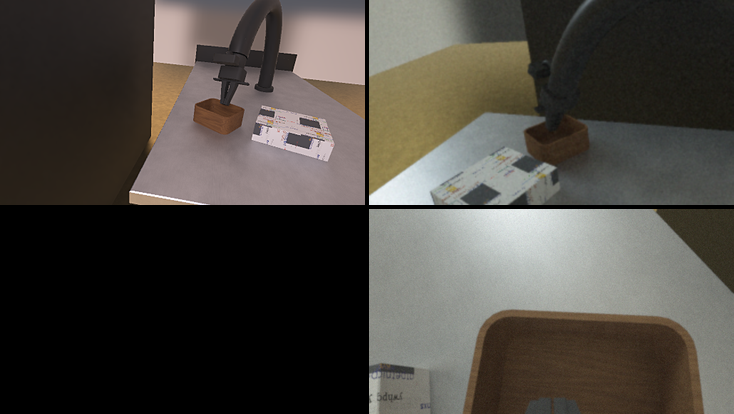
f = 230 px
Query: Distance of the bin at 584,364 from the lens in centimeters? Leave out the unit.
Result: 17.6
Query: Point 652,214 to the bin at 584,364, how far in centimeters? Leave out the unit.
Result: 15.8
Query: Of point 697,401 and point 382,314, which lies nearer to the camera?
Result: point 697,401
Query: depth from camera for point 565,274
Use centimeters. Leave out the unit.
Result: 20.6
